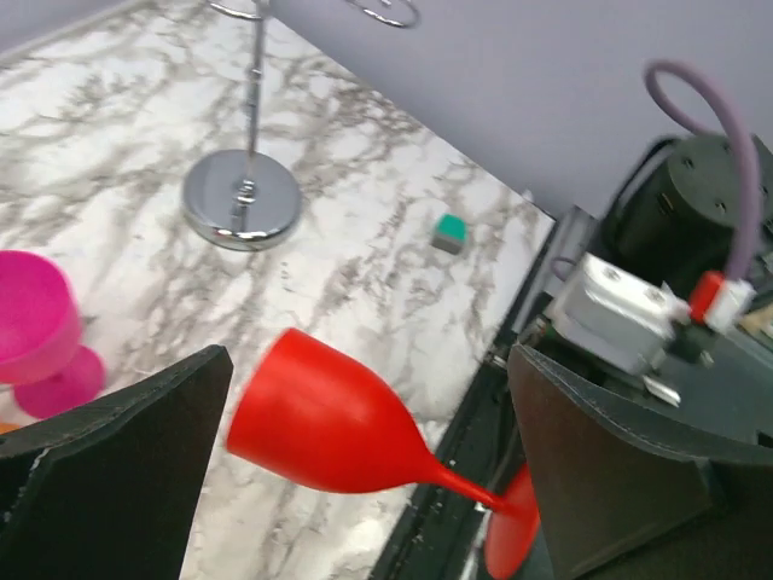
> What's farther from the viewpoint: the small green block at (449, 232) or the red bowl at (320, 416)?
the small green block
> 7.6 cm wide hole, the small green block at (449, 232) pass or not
yes
